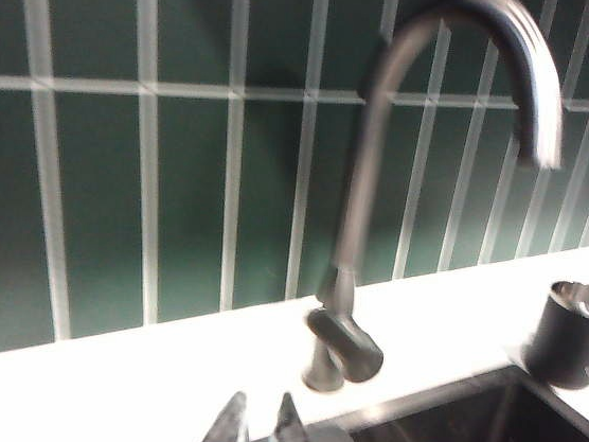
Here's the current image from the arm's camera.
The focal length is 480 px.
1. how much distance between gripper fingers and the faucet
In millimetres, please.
339
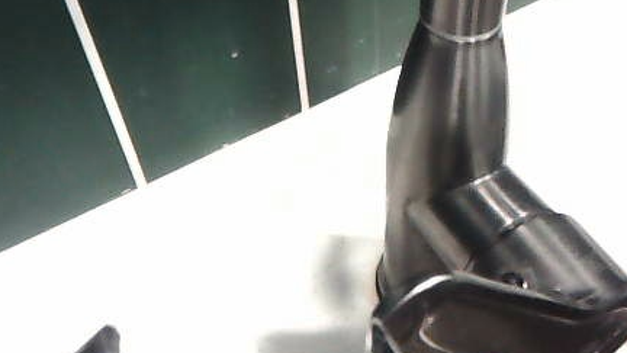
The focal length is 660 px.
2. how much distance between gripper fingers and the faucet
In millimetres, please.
61
